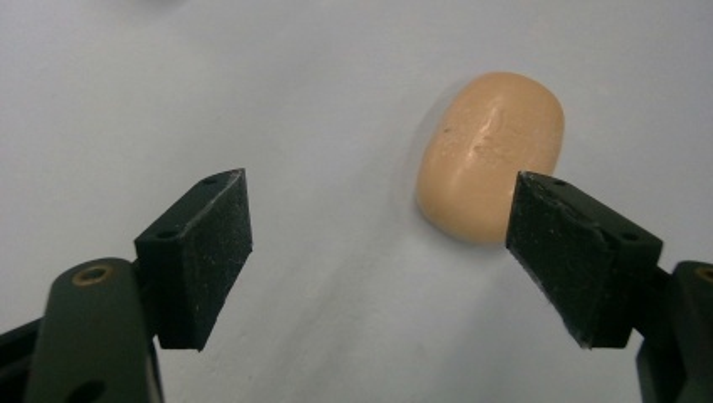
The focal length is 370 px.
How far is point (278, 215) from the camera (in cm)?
18.7
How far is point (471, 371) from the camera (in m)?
0.162
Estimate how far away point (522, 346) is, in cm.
16.4
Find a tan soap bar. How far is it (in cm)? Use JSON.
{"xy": [496, 138], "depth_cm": 16.6}
